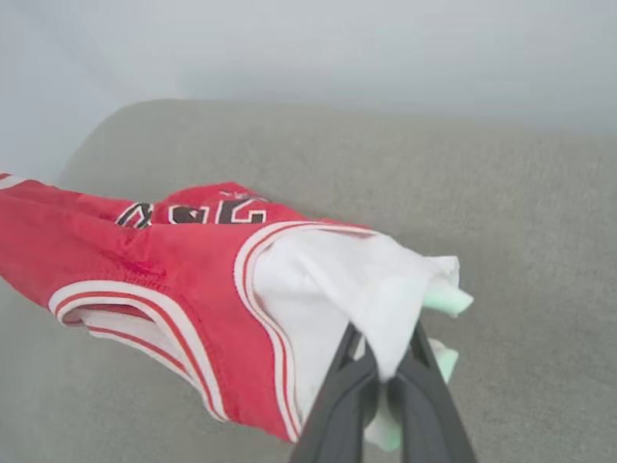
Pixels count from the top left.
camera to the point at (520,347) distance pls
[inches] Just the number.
10.4

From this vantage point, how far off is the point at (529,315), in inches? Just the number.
10.7

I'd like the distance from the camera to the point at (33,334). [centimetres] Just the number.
50.3

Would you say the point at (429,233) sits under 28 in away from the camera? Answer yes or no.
Yes.

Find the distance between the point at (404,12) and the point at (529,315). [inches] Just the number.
15.3

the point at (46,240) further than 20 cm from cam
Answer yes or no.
Yes.

